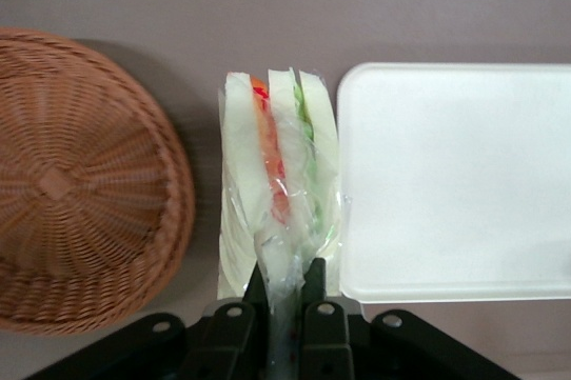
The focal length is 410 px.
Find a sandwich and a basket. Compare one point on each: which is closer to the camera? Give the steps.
Sandwich: at (275, 181), depth ≈ 15.6 cm
Basket: at (80, 185), depth ≈ 40.8 cm
Comparison: 15.6 < 40.8
Answer: sandwich
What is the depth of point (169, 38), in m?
0.396
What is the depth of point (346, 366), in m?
0.086
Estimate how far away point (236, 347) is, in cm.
9.5
